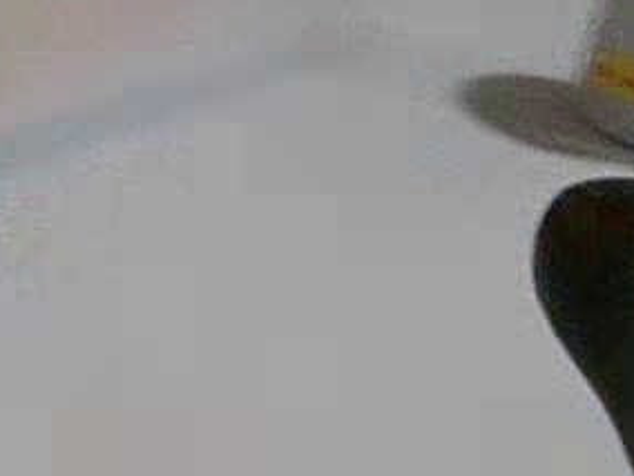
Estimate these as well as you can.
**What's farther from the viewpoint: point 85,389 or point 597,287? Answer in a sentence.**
Checking point 85,389 against point 597,287, the farther from the camera turns out to be point 85,389.

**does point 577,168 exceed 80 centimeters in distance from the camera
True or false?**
False

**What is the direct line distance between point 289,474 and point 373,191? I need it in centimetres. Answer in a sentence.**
distance from point 289,474 to point 373,191 is roughly 12.7 centimeters

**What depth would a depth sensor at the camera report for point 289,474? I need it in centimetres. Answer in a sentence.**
Looking through the camera, point 289,474 is about 18.7 centimeters away.

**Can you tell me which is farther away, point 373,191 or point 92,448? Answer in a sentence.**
For point 373,191 versus point 92,448, the deeper object is point 373,191.

